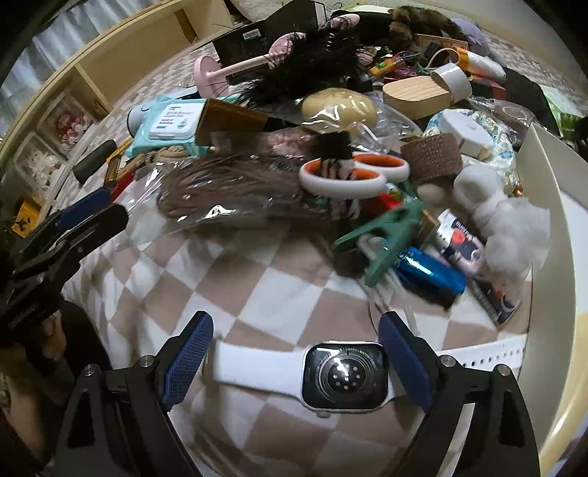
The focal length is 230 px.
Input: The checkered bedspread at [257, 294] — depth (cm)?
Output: 13 centimetres or so.
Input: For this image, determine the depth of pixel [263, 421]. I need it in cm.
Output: It's 10 centimetres away.
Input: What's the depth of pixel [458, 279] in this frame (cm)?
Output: Approximately 10 centimetres.
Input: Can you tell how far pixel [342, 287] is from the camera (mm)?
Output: Looks like 125 millimetres.
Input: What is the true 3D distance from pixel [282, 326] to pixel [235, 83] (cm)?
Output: Approximately 39 centimetres.
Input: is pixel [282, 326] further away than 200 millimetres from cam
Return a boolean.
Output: False
